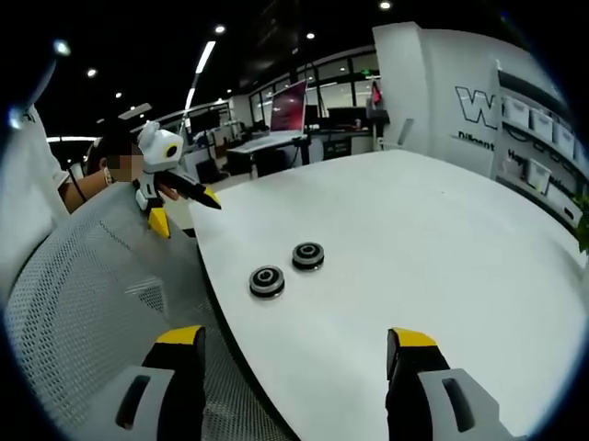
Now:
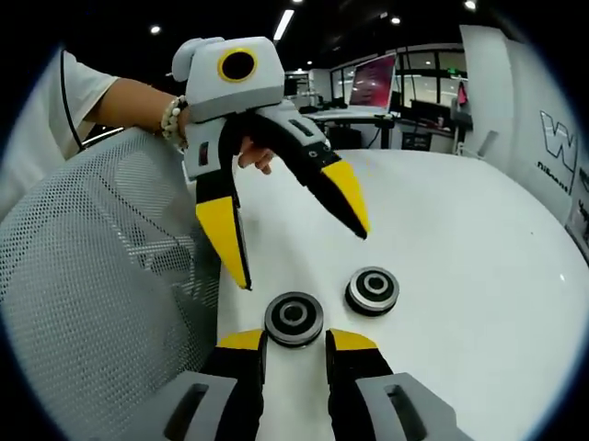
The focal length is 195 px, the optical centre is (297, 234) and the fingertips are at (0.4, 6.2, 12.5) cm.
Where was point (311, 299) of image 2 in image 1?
[273, 266]
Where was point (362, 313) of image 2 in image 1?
[304, 268]
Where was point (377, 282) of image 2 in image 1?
[308, 248]
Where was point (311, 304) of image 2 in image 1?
[275, 270]
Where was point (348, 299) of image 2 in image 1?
[294, 263]
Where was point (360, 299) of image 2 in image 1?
[300, 259]
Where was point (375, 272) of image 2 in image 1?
[306, 245]
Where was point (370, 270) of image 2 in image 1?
[303, 244]
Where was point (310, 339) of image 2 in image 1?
[279, 287]
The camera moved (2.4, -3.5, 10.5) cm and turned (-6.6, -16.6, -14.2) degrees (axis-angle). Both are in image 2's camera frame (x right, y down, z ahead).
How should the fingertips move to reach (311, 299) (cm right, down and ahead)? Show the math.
Match in image 1: (273, 266)
Lens distortion: small
With the camera's turn undone = (273, 266) rotated by (6.6, 16.6, 14.2) degrees = (325, 244)
Disparity in y = 244 - 299 = -55 px
Pixels from centre = 244 - 234 = 10 px
Depth = (focal length × move down - pixels from centre × move ahead) / disparity = (195 × (-3.5) - 10 × 10.5) / (-55) = (-682.5 - 105) / (-55) = -787.5 / (-55) = 14.3 cm
Right of the camera ≈ 1.1 cm
Down from the camera ≈ 5.0 cm
Offset = (right, down, depth) - fingertips = (1.1, 5.0, 14.3) - (0.4, 6.2, 12.5) = (0.7, -1.2, 1.8) cm
Is that point where the fingertips would close? no
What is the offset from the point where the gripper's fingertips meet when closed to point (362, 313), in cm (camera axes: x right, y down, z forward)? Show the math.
Match in image 1: (304, 268)
Lens distortion: too large to triangulate
Depth by eye ≈ 13.6 cm
Right of the camera ≈ 5.0 cm
Down from the camera ≈ 6.2 cm
Offset = (right, down, depth) - fingertips = (5.0, 6.2, 13.6) - (0.4, 6.2, 12.5) = (4.6, 0.0, 1.1) cm
Is that point where the fingertips would close? maybe
